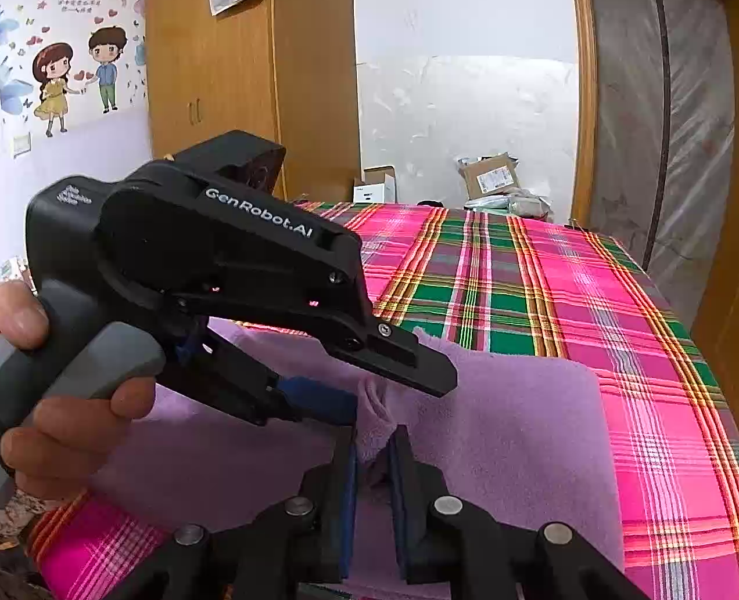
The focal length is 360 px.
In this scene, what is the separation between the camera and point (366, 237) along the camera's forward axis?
0.53m

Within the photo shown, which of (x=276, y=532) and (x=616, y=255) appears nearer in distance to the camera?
(x=276, y=532)

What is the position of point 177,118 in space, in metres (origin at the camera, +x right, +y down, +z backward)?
(-0.814, -0.810, -1.236)

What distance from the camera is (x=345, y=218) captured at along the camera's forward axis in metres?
0.64

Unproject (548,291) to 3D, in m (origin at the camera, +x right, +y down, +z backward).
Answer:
(0.192, -0.013, -0.352)

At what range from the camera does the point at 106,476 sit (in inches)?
6.02

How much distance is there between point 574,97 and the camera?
1.05 m

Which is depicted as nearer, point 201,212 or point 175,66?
point 201,212

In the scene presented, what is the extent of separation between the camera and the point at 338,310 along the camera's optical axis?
11.4 cm

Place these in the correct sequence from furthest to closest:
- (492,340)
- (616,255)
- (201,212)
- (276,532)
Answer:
(616,255) > (492,340) > (201,212) > (276,532)

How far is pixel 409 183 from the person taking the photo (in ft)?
5.10

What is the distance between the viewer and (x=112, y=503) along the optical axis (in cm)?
14.1

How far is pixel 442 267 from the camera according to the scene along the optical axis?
0.41m

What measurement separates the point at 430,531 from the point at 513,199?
1270 millimetres

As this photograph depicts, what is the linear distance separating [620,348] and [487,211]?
103.9 centimetres

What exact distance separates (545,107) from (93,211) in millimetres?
1494

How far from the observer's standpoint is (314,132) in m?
1.26

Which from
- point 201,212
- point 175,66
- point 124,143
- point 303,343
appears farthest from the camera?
point 124,143

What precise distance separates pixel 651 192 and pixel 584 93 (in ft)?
2.01

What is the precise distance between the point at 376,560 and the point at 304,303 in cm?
10.3

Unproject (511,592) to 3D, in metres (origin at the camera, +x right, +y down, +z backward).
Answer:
(0.024, 0.048, -0.042)

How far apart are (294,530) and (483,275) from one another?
36.8cm

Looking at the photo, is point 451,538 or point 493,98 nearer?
point 451,538
